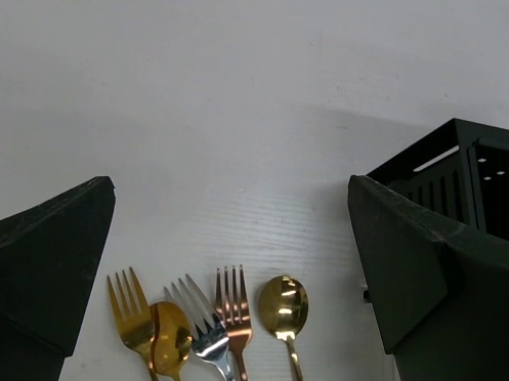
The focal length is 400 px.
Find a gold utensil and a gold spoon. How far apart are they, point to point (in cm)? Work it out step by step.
Gold utensil: at (134, 322), depth ≈ 27.4 cm
Gold spoon: at (171, 350), depth ≈ 27.2 cm
Offset in the image plane ≈ 3.2 cm
Depth offset = 27.4 - 27.2 = 0.2 cm
Distance = √(offset in the image plane² + depth offset²) = √(3.2² + 0.2²) = 3.2 cm
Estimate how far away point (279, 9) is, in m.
0.432
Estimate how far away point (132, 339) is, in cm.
26.9
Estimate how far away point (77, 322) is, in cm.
12.0
